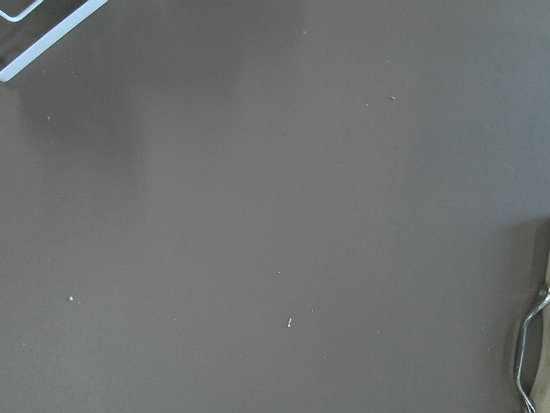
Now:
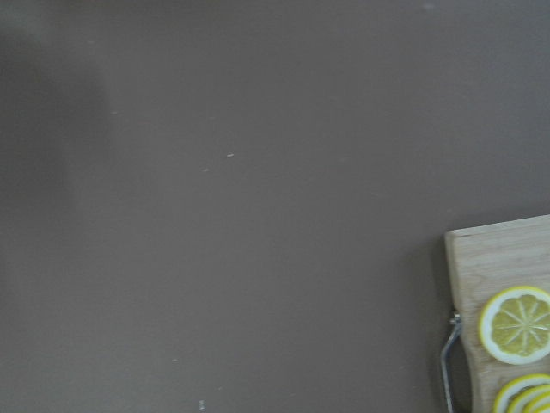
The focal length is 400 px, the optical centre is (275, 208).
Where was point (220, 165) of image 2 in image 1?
[381, 104]
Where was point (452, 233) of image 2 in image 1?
out of view
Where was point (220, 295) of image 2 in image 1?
[345, 221]
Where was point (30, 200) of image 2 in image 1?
[199, 88]
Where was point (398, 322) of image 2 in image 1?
[493, 284]
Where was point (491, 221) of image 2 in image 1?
out of view
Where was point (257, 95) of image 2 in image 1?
[430, 54]
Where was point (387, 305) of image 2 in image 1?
[488, 267]
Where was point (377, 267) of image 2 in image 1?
[489, 230]
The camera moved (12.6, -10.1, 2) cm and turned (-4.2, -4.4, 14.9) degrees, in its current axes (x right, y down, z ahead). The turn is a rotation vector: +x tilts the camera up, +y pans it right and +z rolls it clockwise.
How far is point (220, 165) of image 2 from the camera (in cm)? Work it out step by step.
Match in image 1: (381, 104)
Lens distortion: small
Corrected for the turn = (381, 104) rotated by (4.2, 4.4, -14.9) degrees = (381, 41)
Shift in x = 381 - 220 = 161 px
Pixels from centre = 381 - 275 = 106 px
Depth = (focal length · move right - pixels from centre · move ahead) / shift = (400 · 12.6 - 106 · 2) / 161 = (5040 - 212) / 161 = 4828 / 161 = 30.0 cm
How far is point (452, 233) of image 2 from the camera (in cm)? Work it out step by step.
Match in image 1: out of view, so can't triangulate
Estimated depth ≈ 28.9 cm
